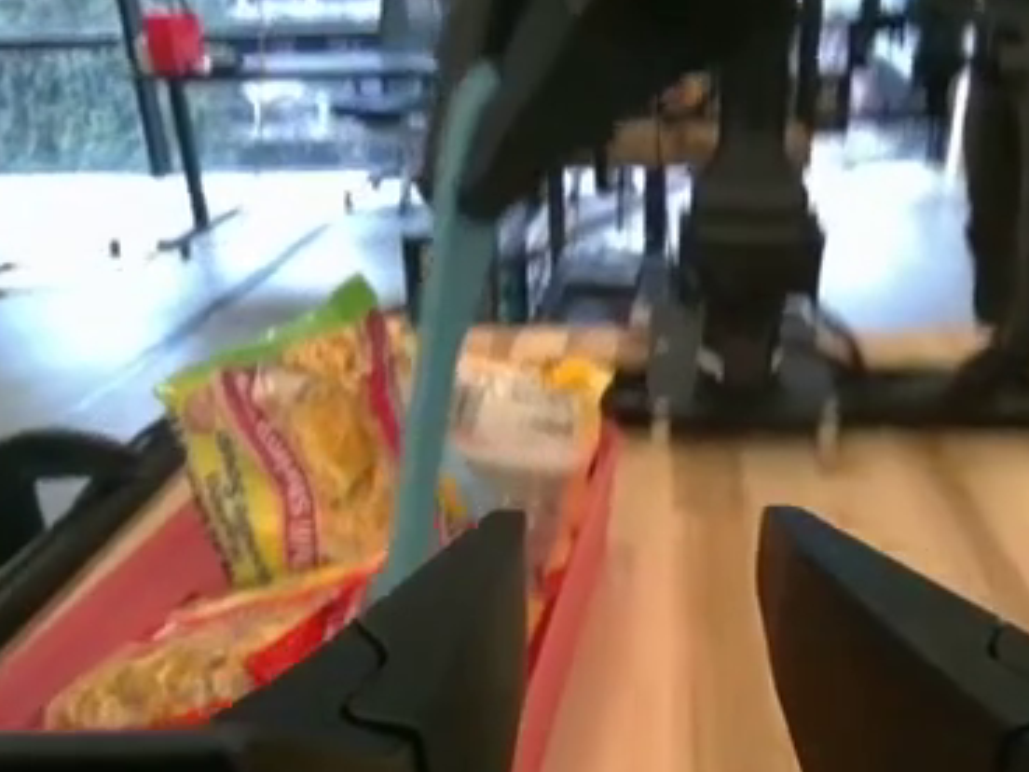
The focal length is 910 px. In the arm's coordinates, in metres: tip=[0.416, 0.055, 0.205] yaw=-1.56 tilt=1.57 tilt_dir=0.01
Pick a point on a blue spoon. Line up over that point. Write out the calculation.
Blue spoon: pixel (434, 325)
Spot straight below the gripper: below the image
Gap right in the image ≈ -0.034 m
Gap up in the image ≈ 0.063 m
Image right, in the arm's axes = (cos(yaw), sin(yaw)) = (cos(-1.56), sin(-1.56)) = (0.011, -1.000)
Image up, in the arm's axes = (-sin(yaw), cos(yaw)) = (1.000, 0.011)
Move = gap right × image right + gap up × image up = -0.034 × (0.011, -1.000) + 0.063 × (1.000, 0.011) = (0.063, 0.035) m
New position = tip + move = (0.416, 0.055) + (0.063, 0.035) = (0.479, 0.090) m
Length of the move = √(0.063² + 0.035²) = 0.072 m
Already lined up (within 0.02 m)? 0.072 ≥ 0.02, so no
